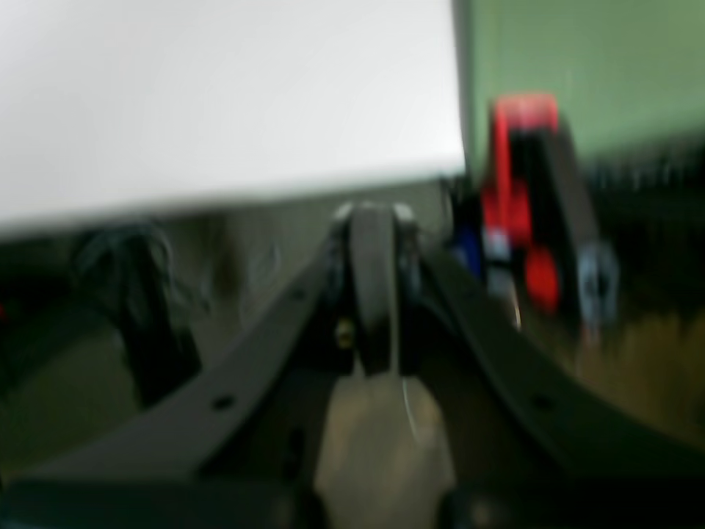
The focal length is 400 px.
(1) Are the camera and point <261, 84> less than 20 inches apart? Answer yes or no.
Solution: Yes
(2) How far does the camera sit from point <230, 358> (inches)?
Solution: Point <230, 358> has a depth from the camera of 2.8 inches.
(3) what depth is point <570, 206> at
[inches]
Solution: From the viewpoint of this photo, point <570, 206> is 6.1 inches away.
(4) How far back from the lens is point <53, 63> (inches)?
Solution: The photo places point <53, 63> at a depth of 6.2 inches.
